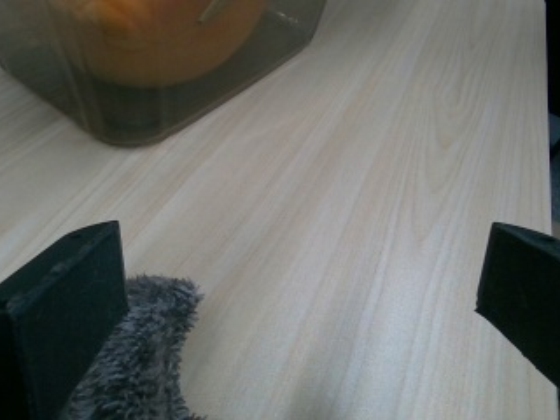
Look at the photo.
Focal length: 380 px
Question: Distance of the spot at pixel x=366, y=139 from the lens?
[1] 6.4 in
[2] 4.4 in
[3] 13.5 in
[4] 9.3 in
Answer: [4]

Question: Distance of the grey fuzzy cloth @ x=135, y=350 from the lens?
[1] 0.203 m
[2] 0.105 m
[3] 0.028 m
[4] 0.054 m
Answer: [2]

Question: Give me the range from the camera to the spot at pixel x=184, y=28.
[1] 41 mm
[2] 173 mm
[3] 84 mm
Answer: [2]

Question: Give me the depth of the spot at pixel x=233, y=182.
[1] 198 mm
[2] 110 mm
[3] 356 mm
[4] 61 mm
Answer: [1]

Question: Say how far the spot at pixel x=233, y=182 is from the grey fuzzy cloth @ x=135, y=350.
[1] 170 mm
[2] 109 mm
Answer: [2]

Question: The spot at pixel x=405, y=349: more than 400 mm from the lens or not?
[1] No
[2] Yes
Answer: [1]

